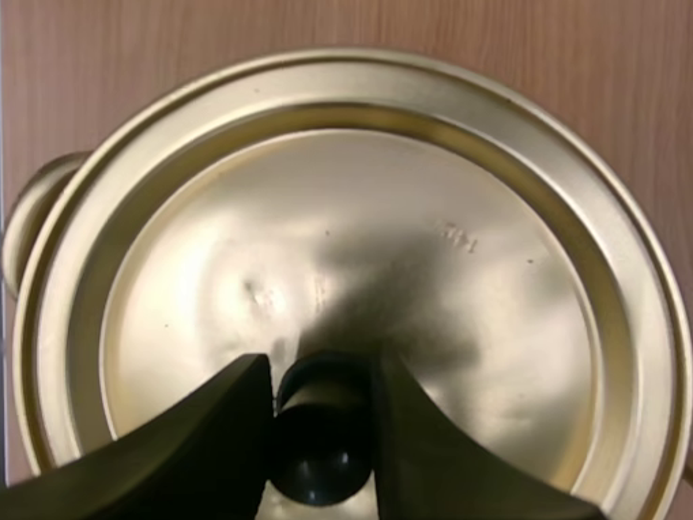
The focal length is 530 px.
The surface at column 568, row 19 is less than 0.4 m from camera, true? Yes.
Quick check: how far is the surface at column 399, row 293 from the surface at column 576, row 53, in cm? roughly 12.9 cm
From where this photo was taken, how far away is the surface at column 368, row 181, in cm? It's roughly 14.7 cm from the lens.
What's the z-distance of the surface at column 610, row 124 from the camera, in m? It's 0.201 m away.
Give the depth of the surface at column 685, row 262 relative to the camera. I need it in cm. Close to 20.3 cm.
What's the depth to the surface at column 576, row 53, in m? Estimated at 0.200 m.
